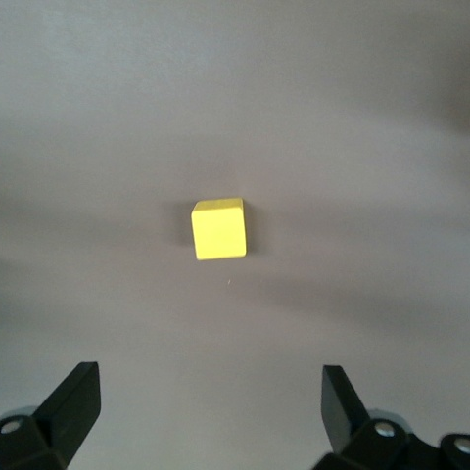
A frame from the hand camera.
What gripper opening do I need for the block at (218,229), in centimetres? Number only. -> 5.3
Along the viewing direction, how far away is the block at (218,229), in centimetres? Number only. -> 36.9
